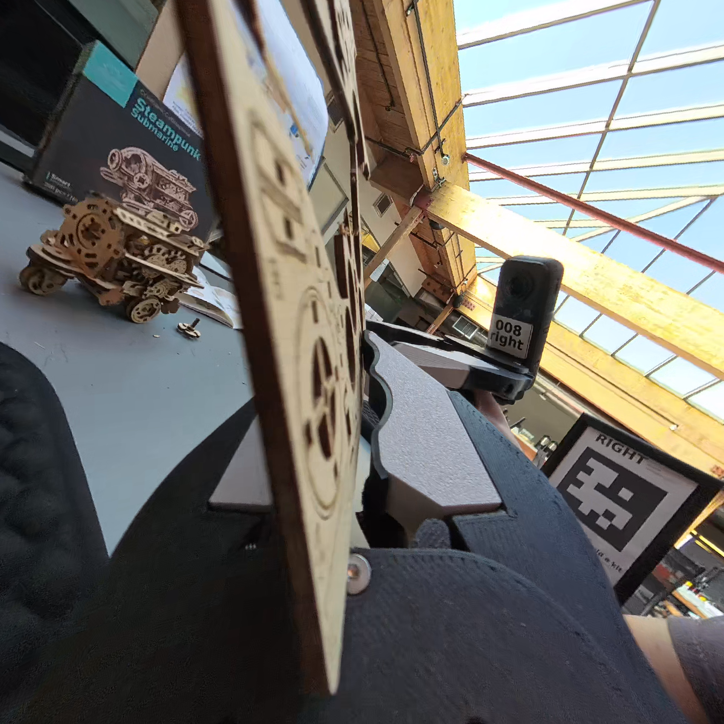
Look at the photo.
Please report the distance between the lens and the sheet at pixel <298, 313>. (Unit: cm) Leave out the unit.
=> 4
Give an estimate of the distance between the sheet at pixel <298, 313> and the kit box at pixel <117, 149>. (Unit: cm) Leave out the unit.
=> 50
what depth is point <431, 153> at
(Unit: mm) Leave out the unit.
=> 4461
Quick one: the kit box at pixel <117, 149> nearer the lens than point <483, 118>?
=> Yes
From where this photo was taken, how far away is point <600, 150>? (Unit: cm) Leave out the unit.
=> 469
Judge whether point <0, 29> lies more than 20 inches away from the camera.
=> Yes
